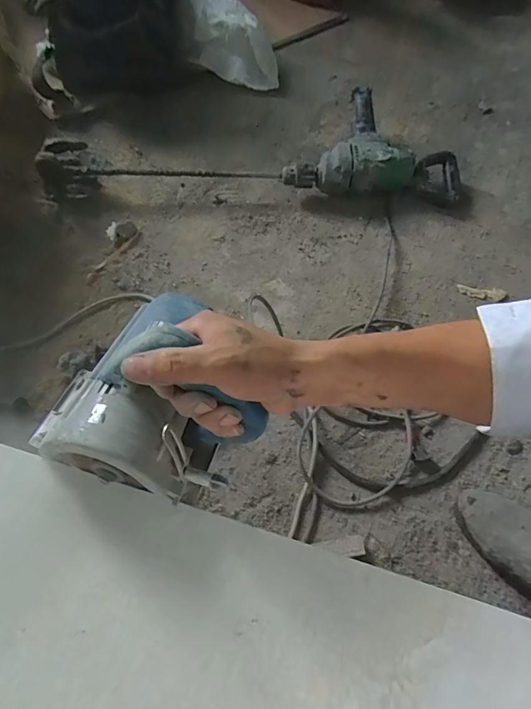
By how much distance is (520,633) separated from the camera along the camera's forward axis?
35.7 centimetres

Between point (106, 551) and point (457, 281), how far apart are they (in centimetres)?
81.1

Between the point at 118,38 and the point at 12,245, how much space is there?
0.53 m

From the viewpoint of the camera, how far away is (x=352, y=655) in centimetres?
34.5

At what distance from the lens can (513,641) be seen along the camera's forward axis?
1.163ft

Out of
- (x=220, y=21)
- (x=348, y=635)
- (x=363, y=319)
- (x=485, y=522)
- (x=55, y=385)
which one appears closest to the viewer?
(x=348, y=635)

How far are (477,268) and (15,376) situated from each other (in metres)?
0.93

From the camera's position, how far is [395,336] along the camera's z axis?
36.8 cm

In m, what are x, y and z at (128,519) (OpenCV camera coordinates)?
(-0.124, 0.150, 0.382)

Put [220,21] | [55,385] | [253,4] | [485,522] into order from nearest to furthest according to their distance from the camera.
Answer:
[485,522] → [55,385] → [220,21] → [253,4]

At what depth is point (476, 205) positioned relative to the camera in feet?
3.25

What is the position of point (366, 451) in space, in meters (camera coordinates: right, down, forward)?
(0.171, 0.163, 0.711)

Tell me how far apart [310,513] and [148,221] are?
2.224 ft

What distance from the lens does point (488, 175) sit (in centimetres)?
104.6

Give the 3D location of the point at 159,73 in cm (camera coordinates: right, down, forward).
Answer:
(-25.5, -67.4, 101.2)

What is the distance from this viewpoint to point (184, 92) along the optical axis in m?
1.05

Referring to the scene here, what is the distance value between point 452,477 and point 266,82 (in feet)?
3.50

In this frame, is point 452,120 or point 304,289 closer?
point 304,289

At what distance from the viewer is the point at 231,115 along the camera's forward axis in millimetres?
1070

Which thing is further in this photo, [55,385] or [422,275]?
[422,275]

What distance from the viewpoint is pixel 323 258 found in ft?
2.94

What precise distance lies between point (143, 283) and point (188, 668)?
0.67 meters

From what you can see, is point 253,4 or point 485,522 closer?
point 485,522
